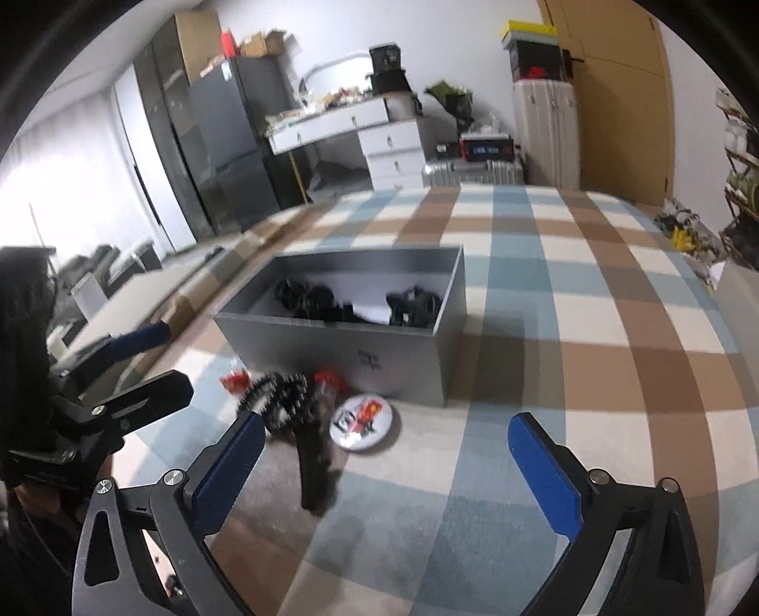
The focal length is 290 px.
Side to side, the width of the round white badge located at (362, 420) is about 4.2 cm.
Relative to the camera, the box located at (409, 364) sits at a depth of 15.8 cm.
